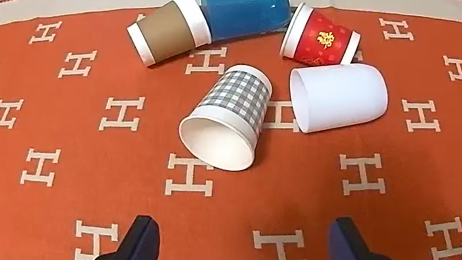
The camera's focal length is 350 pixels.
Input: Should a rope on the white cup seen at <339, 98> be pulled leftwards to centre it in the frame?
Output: yes
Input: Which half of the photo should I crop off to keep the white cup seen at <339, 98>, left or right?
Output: left
